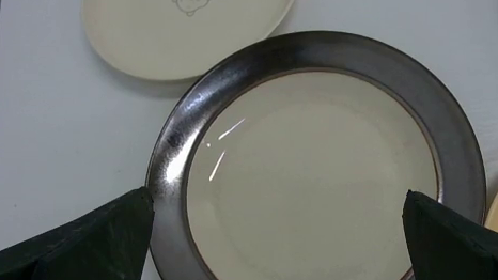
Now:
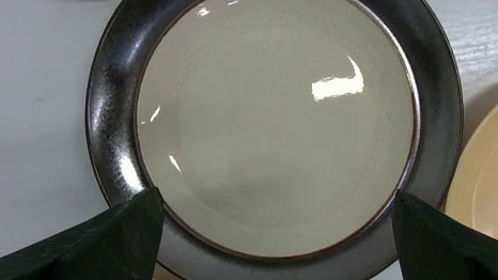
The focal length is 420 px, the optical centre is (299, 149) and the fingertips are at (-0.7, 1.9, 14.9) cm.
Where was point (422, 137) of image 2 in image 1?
[446, 195]
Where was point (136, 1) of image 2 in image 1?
[203, 85]
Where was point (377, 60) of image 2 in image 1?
[400, 132]
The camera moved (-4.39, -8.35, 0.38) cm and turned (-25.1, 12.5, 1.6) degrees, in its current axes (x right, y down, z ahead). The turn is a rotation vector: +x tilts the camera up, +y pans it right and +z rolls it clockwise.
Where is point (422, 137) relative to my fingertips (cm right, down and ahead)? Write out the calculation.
Match in image 1: (446, 195)
Lens distortion: small
With the camera's turn undone = (446, 195) rotated by (25.1, -12.5, -1.6) degrees = (351, 4)
Shift in y = 4 - 137 = -133 px
Pixels from centre = 4 - 149 = -145 px
Depth = (focal length × move down - pixels from centre × move ahead) / shift = (420 × (-8.35) - (-145) × 0.38) / (-133) = (-3507 - (-55.1)) / (-133) = -3451.9 / (-133) = 26.0 cm
Right of the camera = (x - centre x) × depth / focal length = (422 - 299) × 26.0 / 420 = 7.6 cm
Down from the camera = (y - centre y) × depth / focal length = (137 - 149) × 26.0 / 420 = -0.7 cm
From the fingertips = (right, down, depth) - fingertips = (7.6, -0.7, 26.0) - (-0.7, 1.9, 14.9) = (8.3, -2.6, 11.1) cm
Between the fingers? no
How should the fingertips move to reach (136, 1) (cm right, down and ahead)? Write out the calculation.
Match in image 1: (203, 85)
Lens distortion: small
With the camera's turn undone = (203, 85) rotated by (25.1, -12.5, -1.6) degrees = (62, -144)
Shift in y = -144 - 1 = -145 px
Pixels from centre = -144 - 149 = -293 px
Depth = (focal length × move down - pixels from centre × move ahead) / shift = (420 × (-8.35) - (-293) × 0.38) / (-145) = (-3507 - (-111.34)) / (-145) = -3395.66 / (-145) = 23.4 cm
Right of the camera = (x - centre x) × depth / focal length = (136 - 299) × 23.4 / 420 = -9.1 cm
Down from the camera = (y - centre y) × depth / focal length = (1 - 149) × 23.4 / 420 = -8.2 cm
From the fingertips = (right, down, depth) - fingertips = (-9.1, -8.2, 23.4) - (-0.7, 1.9, 14.9) = (-8.4, -10.1, 8.5) cm
Between the fingers? no
